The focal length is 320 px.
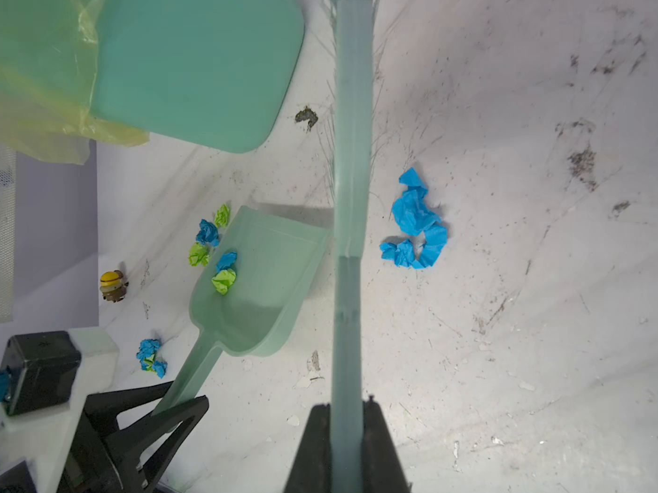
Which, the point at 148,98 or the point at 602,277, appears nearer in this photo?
the point at 602,277

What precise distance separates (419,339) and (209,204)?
0.320 m

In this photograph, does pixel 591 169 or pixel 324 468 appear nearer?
pixel 324 468

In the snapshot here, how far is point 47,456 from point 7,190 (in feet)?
1.535

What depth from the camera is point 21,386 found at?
0.174 m

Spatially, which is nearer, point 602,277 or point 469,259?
point 602,277

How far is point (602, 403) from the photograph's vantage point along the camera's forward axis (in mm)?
202

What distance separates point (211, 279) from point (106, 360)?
0.153 metres

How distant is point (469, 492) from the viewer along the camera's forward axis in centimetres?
24.7

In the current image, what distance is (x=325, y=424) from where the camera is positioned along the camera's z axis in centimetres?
8.3

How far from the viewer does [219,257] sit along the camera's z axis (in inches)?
14.35

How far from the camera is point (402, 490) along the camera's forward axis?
0.210 ft

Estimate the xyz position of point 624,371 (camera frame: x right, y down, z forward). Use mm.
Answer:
(190, 75, 196)

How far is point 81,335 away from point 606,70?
14.77 inches

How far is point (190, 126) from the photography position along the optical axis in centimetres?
30.6

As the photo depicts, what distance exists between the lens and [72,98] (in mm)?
228

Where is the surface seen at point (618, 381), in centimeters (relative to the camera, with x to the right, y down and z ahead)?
(18.7, 8.1, 19.8)
